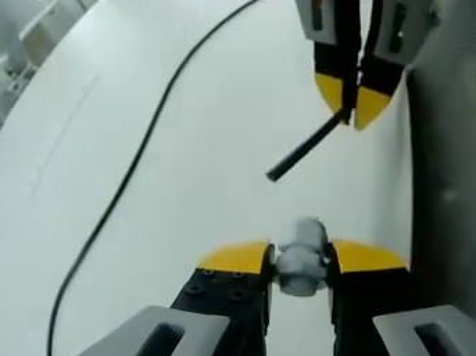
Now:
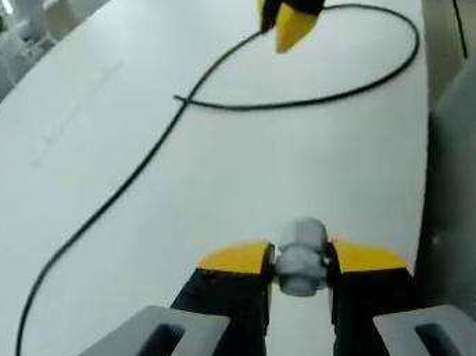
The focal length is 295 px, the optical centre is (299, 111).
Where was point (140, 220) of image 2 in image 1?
[136, 230]
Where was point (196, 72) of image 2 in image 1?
[169, 70]
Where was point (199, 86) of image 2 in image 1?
[173, 83]
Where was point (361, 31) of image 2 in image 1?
hidden
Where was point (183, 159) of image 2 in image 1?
[167, 162]
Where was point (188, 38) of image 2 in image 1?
[159, 38]
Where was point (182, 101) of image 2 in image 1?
[158, 101]
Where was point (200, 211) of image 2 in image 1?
[190, 211]
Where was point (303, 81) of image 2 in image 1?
[275, 60]
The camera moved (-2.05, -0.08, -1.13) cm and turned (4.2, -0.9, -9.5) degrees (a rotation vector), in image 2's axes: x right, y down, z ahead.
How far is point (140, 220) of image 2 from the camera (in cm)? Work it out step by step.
In image 1: (136, 230)
Lens distortion: too large to triangulate
Estimated depth ≈ 26.0 cm
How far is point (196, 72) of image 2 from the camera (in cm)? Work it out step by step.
In image 1: (169, 70)
Lens distortion: too large to triangulate
Estimated depth ≈ 43.9 cm
